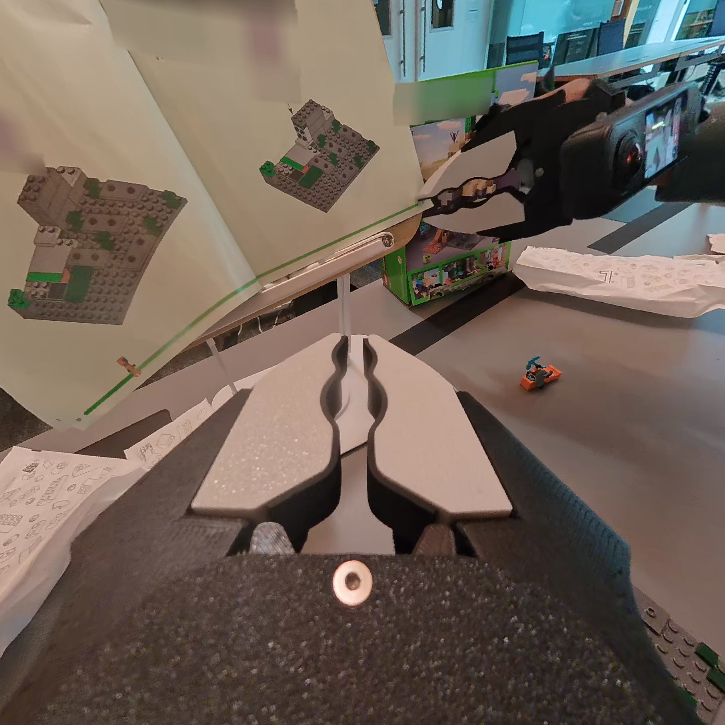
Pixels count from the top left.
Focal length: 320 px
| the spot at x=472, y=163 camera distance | 264 mm |
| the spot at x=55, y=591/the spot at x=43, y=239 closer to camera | The spot at x=43, y=239 |
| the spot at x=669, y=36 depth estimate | 4138 mm |
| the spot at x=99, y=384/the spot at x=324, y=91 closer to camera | The spot at x=99, y=384 |
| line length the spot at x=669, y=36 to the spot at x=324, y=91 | 6800 mm |
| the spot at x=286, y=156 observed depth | 240 mm |
